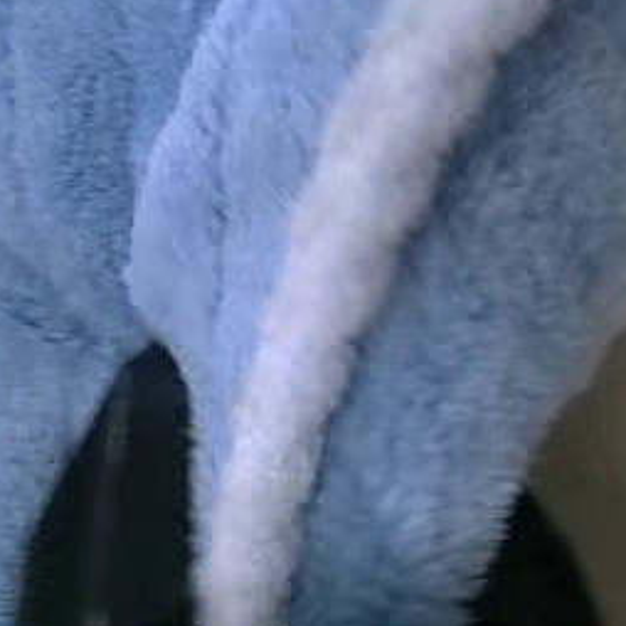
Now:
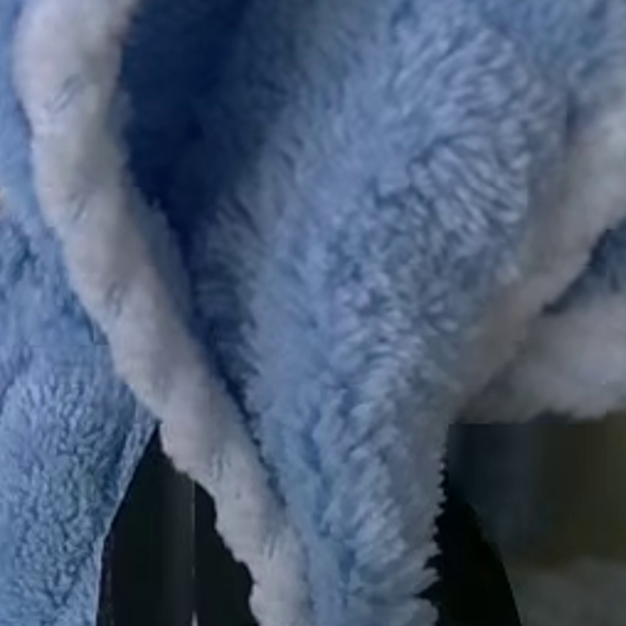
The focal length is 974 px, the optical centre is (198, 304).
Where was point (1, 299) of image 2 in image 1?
moved
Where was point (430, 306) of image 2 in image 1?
moved
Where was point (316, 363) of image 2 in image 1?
moved
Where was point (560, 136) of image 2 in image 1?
moved
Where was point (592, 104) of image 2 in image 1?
moved
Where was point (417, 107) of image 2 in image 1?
moved
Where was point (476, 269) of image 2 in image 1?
moved
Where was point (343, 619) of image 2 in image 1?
moved
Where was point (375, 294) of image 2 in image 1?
moved
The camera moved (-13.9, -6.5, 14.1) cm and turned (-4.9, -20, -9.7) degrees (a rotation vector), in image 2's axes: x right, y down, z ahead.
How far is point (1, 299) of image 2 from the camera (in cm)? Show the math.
Match in image 1: it moved, so can't triangulate
Depth ≈ 12.2 cm
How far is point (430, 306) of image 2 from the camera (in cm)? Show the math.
Match in image 1: it moved, so can't triangulate
Depth ≈ 8.6 cm
